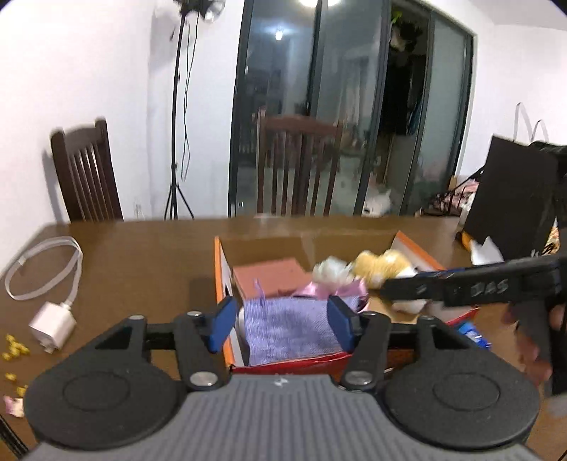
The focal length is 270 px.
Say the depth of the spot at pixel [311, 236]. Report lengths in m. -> 0.430 meters
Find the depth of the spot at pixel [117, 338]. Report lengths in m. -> 0.077 meters
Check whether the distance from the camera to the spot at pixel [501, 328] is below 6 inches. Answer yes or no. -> no
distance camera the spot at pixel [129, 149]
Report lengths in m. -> 1.245 meters
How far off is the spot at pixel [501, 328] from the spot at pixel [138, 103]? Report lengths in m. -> 1.855 meters
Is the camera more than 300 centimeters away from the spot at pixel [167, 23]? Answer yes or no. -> no
